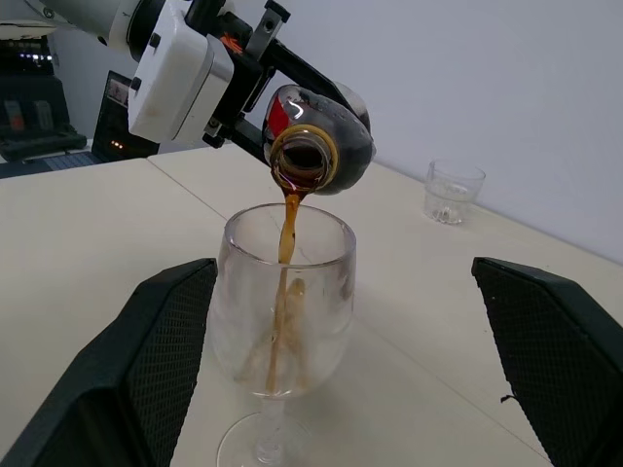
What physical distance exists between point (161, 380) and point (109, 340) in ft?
0.038

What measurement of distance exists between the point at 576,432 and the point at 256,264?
0.116 m

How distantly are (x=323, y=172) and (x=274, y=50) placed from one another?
3.23 inches

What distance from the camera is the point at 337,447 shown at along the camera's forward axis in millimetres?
265

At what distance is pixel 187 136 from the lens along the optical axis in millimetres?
169

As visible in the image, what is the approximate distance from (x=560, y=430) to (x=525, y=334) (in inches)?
0.71

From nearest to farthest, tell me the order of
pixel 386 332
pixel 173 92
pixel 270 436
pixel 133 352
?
1. pixel 133 352
2. pixel 173 92
3. pixel 270 436
4. pixel 386 332

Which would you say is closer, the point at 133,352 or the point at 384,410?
the point at 133,352

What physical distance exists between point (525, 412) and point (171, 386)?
72 millimetres

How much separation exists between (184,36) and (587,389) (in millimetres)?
153

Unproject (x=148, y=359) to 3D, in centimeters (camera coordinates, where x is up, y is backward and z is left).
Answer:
(-2.1, -6.3, 2.6)

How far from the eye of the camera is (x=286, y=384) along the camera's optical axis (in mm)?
185

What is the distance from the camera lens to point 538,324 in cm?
7.5

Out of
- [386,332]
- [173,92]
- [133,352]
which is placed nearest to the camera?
[133,352]

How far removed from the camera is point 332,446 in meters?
0.266

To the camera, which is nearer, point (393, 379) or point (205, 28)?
point (205, 28)

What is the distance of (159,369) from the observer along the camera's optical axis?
6.6 cm

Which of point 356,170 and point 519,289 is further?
point 356,170

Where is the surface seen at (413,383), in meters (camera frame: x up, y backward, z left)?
(-0.127, -0.323, -0.089)

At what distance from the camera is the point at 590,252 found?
0.567 metres

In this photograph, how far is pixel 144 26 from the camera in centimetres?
20.7

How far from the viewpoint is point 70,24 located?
224 millimetres

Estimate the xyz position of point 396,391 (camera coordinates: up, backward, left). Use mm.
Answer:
(-129, -314, -73)
